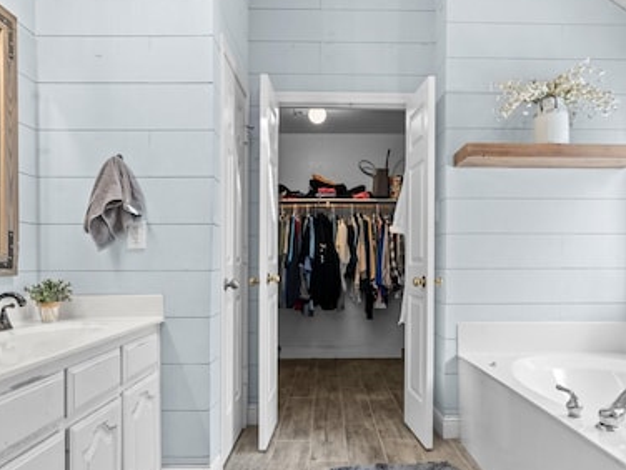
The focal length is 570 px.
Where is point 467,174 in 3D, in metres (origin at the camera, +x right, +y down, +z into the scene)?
(0.89, -0.35, 3.31)

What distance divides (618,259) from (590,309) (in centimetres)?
34

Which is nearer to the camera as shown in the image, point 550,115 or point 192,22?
point 192,22

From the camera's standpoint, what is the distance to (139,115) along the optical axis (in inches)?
100

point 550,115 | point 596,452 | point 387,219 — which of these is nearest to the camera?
point 596,452

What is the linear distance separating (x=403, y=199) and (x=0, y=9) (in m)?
2.34

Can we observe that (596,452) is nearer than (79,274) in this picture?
Yes

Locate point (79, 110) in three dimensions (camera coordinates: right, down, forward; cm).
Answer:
(-100, -53, 254)

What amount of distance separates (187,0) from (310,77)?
1.21 m

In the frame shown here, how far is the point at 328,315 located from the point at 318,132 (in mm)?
1973

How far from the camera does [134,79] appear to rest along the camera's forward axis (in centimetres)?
256

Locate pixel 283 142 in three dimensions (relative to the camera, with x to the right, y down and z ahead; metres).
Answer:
(-0.31, -0.99, 6.30)

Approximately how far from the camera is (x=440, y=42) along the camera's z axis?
351cm

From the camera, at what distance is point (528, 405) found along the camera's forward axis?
2.15m

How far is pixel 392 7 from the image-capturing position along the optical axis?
12.0 ft

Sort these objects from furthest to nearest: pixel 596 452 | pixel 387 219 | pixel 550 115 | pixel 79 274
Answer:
pixel 387 219, pixel 550 115, pixel 79 274, pixel 596 452

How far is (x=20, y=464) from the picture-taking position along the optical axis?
1328 mm

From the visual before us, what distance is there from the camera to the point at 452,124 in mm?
3369

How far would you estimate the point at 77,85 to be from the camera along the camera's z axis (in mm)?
2557

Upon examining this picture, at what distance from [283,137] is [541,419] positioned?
15.6ft

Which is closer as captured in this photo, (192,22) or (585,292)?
(192,22)

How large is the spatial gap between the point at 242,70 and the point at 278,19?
0.51m

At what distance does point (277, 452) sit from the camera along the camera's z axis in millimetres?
2995
